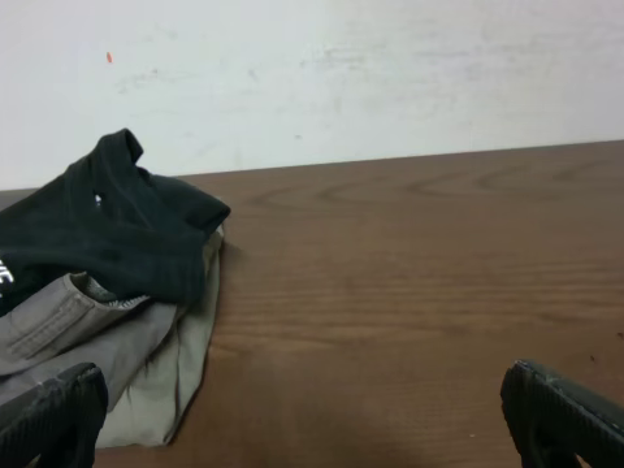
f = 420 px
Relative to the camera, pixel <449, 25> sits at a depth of 53.5 centimeters.
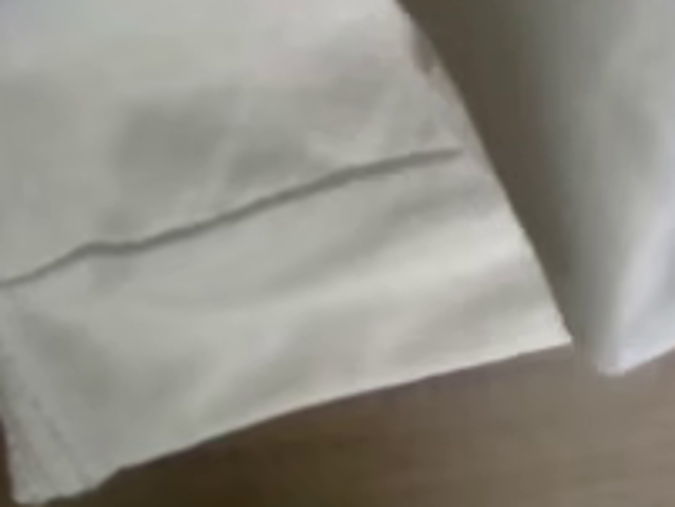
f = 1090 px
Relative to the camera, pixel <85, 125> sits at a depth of 12.2 centimeters.
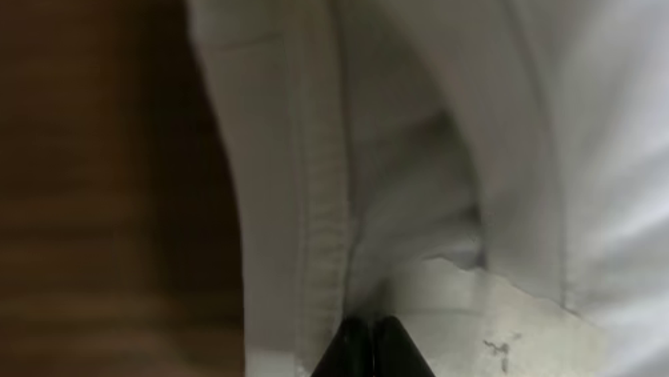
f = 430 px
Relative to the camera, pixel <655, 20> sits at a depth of 7.6 centimeters.
